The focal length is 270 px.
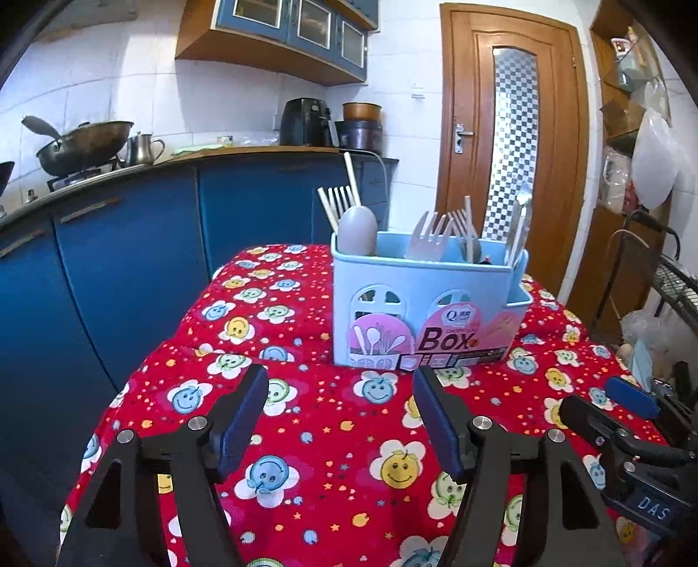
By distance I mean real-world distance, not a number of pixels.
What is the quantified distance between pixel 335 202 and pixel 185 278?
1.835 ft

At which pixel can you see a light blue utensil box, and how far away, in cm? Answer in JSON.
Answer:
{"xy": [430, 305], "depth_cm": 20.1}

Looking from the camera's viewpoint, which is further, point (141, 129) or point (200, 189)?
point (141, 129)

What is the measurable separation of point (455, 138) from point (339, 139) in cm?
65.3

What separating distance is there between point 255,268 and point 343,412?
1.002ft

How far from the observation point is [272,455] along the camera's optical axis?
0.16m

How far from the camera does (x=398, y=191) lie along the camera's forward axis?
1535 mm

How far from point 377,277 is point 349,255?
0.084 ft

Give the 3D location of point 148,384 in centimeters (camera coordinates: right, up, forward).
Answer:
(-17.5, -7.7, 18.7)

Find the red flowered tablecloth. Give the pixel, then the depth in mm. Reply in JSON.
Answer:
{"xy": [314, 419], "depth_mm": 185}

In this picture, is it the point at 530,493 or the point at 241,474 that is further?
the point at 241,474

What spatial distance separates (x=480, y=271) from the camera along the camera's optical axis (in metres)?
0.18

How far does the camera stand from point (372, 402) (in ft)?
0.66

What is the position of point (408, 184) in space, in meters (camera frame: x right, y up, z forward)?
(0.393, 0.690, 1.489)

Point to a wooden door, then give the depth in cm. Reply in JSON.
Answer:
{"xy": [511, 144], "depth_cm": 106.8}

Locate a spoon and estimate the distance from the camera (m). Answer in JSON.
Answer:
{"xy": [358, 229], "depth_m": 0.174}

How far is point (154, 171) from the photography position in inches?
17.47

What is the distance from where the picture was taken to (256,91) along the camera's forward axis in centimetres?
103.1

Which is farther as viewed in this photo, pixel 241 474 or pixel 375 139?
pixel 375 139

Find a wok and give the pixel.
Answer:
(87, 144)

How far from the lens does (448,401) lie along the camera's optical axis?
3.35 inches

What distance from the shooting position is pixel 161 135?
2.465ft
